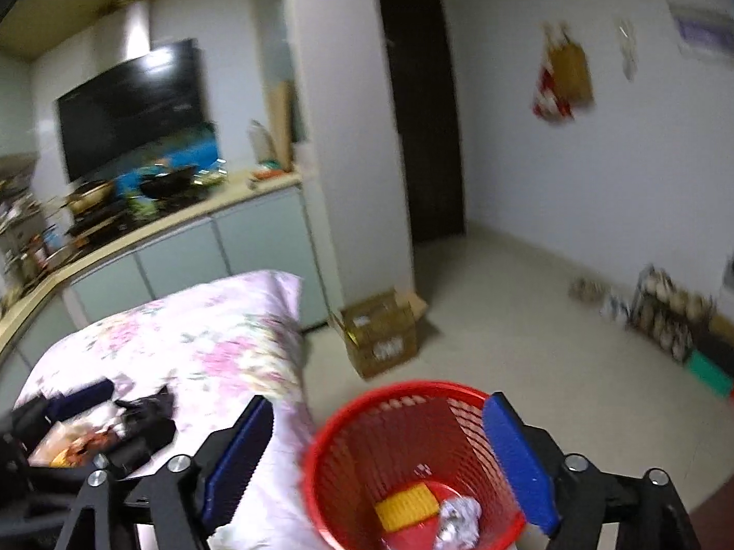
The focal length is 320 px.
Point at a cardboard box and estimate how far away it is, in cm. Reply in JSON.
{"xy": [381, 329], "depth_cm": 118.8}
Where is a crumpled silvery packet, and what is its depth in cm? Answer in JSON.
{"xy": [457, 526], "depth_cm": 31.0}
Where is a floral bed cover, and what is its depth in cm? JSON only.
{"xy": [199, 350], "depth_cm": 40.3}
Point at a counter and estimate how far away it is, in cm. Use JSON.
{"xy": [149, 230], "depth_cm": 99.4}
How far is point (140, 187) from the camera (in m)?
1.043
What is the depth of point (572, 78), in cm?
103.2
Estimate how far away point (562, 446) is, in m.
0.864
